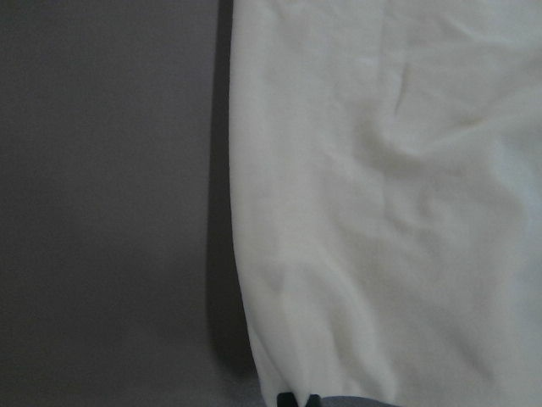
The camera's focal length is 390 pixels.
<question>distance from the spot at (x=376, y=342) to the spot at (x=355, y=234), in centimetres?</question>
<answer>around 5 cm</answer>
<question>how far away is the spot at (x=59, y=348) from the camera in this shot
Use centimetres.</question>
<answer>around 15 cm</answer>
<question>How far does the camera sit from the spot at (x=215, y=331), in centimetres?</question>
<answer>around 17 cm</answer>
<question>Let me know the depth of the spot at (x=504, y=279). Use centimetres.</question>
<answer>around 19 cm</answer>
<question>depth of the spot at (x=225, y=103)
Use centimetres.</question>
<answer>around 16 cm</answer>
